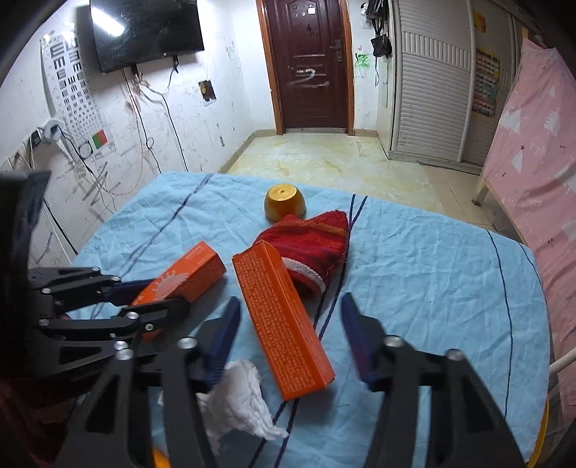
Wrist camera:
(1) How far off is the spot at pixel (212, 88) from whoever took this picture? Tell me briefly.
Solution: Looks like 55.9 inches.
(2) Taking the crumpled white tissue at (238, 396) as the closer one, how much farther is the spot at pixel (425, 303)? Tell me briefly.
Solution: by 2.1 inches
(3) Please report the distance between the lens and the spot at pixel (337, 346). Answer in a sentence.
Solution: The spot at pixel (337, 346) sits about 5.1 inches away.
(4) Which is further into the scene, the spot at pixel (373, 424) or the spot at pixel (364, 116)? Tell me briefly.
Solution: Looks like the spot at pixel (364, 116).
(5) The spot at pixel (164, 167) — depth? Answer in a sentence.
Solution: It's roughly 43.7 inches from the lens.
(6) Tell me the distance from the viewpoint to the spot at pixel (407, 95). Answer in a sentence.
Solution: The depth is 51.0 inches.
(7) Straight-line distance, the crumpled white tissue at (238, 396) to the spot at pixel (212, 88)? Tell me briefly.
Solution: Somewhere around 79.5 inches.
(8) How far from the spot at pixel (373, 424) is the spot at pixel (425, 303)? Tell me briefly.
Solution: Estimated: 3.7 inches.
